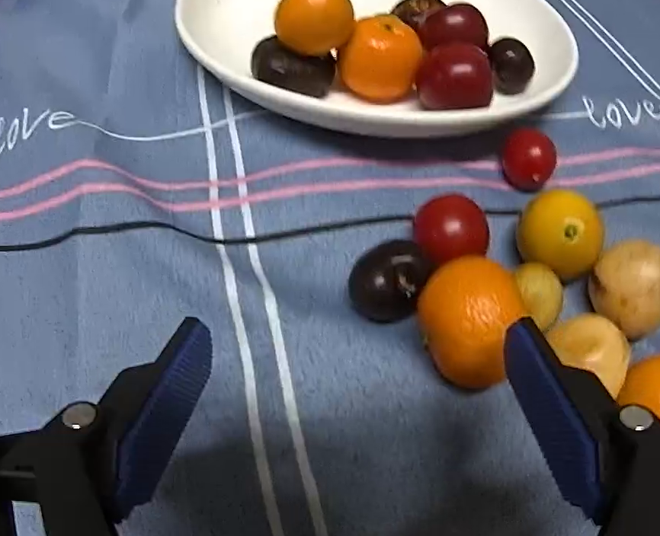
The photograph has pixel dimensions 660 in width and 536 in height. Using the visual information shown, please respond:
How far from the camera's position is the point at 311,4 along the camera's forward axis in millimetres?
188

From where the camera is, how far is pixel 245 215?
0.653 ft

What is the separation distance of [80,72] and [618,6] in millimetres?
464

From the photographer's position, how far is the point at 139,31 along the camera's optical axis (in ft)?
0.87

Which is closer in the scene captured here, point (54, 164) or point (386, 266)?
point (386, 266)

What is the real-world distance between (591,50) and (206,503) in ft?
1.22

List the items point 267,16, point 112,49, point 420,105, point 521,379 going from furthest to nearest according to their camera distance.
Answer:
point 267,16 → point 112,49 → point 420,105 → point 521,379

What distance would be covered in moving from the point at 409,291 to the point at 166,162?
135mm

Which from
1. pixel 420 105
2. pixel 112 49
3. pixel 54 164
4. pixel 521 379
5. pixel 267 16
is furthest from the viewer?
pixel 267 16

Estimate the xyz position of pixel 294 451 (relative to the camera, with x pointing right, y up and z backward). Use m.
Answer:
(-0.012, -0.061, -0.147)

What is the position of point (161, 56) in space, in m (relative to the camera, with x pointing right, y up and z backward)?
(-0.105, 0.125, -0.251)

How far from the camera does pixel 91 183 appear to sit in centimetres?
18.5

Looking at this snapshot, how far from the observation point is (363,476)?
0.469 feet

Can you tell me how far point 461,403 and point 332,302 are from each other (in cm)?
6.2

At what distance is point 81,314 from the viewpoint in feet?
0.55

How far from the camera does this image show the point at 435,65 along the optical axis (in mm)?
206

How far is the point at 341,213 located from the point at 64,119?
155mm

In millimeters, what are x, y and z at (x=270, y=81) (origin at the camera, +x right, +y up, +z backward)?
(-29, 89, -212)

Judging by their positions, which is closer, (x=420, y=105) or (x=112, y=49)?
(x=420, y=105)

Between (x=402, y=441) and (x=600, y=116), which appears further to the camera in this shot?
(x=600, y=116)

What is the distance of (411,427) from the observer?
0.503ft

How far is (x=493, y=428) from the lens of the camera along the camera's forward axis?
0.501 ft

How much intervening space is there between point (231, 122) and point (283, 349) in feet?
0.40
